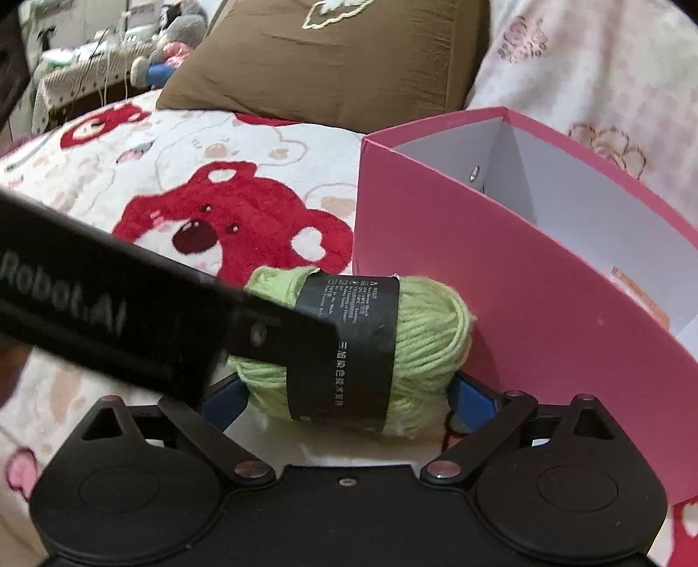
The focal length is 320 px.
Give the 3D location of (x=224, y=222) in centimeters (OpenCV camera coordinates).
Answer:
(-10.7, -7.0, 26.4)

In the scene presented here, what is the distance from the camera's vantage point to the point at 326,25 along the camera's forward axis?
34.7 centimetres

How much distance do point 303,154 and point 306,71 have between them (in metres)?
0.159

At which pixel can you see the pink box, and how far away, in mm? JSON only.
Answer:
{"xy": [523, 305], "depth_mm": 128}

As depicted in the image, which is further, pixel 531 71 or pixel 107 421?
pixel 531 71

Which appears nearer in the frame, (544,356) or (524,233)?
(524,233)

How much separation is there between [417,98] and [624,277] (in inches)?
12.13

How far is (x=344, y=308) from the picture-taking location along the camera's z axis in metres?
0.119

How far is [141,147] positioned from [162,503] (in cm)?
53.1

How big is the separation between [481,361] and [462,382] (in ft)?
0.217

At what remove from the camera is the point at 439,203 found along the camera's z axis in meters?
0.134

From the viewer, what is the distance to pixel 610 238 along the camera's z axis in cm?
22.4

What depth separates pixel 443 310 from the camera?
122mm

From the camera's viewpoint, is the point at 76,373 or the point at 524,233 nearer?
the point at 524,233

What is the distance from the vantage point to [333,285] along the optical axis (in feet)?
0.413

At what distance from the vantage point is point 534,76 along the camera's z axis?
0.243 m

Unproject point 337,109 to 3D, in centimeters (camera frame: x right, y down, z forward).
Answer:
(-1.3, -26.4, 38.8)

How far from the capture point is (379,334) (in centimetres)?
11.5
